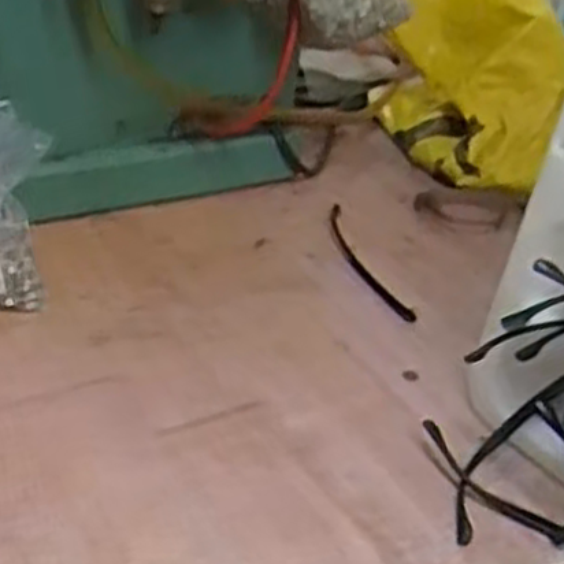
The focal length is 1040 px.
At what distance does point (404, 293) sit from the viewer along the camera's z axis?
2.218 ft

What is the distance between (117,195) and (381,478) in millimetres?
295

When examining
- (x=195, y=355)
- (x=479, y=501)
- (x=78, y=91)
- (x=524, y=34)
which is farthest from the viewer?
(x=524, y=34)

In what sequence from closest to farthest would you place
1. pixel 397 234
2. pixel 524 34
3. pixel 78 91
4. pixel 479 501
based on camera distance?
pixel 479 501 → pixel 78 91 → pixel 397 234 → pixel 524 34

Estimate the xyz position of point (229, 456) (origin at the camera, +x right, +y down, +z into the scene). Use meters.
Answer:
(-0.027, 0.091, 0.536)

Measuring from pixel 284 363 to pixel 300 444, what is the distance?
0.212 ft

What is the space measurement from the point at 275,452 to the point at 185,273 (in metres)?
0.162

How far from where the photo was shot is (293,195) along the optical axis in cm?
77.4

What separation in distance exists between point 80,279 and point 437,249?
0.249m

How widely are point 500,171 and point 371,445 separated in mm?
315

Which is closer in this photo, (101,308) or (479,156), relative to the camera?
(101,308)

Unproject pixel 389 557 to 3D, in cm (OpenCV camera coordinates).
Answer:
(5.1, 13.1, 49.5)

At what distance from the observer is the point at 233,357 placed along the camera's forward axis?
59.9cm

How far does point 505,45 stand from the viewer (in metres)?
0.820

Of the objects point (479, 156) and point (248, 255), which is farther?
point (479, 156)

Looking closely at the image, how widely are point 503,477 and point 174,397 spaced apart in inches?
7.08

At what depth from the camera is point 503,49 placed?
0.820 metres

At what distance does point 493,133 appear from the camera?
0.803 metres

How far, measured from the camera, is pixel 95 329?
1.990 feet

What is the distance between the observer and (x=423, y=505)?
20.62 inches

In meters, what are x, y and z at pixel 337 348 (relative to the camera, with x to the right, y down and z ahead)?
(0.033, 0.040, 0.628)

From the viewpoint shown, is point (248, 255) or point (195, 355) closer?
point (195, 355)

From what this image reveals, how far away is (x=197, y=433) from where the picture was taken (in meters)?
0.545
